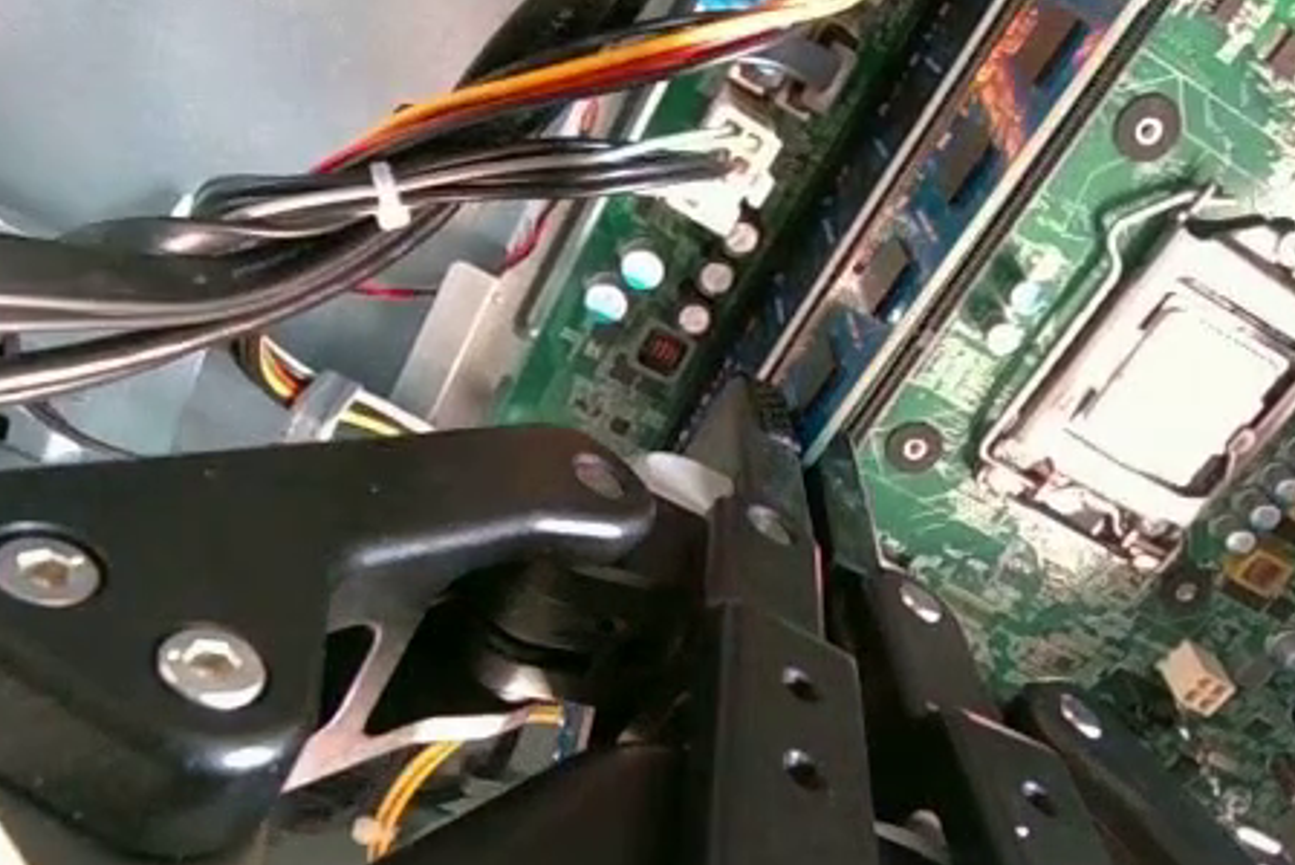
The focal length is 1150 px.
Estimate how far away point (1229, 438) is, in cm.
23.4
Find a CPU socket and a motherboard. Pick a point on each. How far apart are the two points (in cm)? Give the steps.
CPU socket: at (1201, 348), depth ≈ 22.3 cm
Motherboard: at (1175, 247), depth ≈ 21.2 cm
Difference in the image plane ≈ 2.0 cm
Depth difference = 22.3 − 21.2 = 1.1 cm
Straight-line distance = √(difference in the image plane² + depth difference²) = √(2.0² + 1.1²) = 2.3 cm
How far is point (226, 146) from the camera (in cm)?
22.6
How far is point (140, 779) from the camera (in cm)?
6.7
